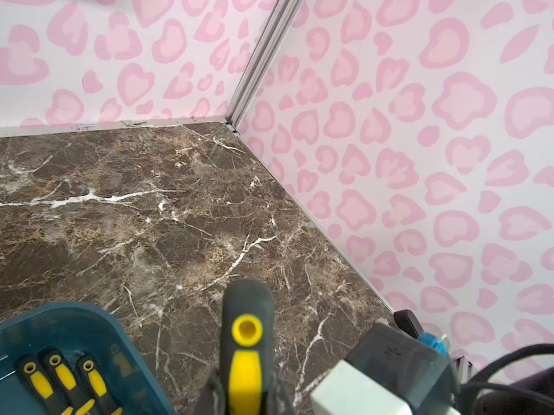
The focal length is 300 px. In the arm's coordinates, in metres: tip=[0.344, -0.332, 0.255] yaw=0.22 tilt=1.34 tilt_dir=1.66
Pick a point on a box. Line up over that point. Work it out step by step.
Box: at (68, 309)
Going straight down, the gripper lands at: (245, 393)
Offset right in the image ~ -0.074 m
Offset up in the image ~ 0.107 m
Image right, in the arm's axes = (cos(yaw), sin(yaw)) = (cos(0.22), sin(0.22)) = (0.976, 0.218)
Image up, in the arm's axes = (-sin(yaw), cos(yaw)) = (-0.218, 0.976)
Move = offset right * image right + offset up * image up = -0.074 * (0.976, 0.218) + 0.107 * (-0.218, 0.976) = (-0.096, 0.088) m
New position = tip + move = (0.344, -0.332) + (-0.096, 0.088) = (0.248, -0.244) m
Distance to move = sqrt((-0.096)**2 + 0.088**2) = 0.130 m
Lined up already (within 0.02 m)? 0.130 >= 0.02, so no
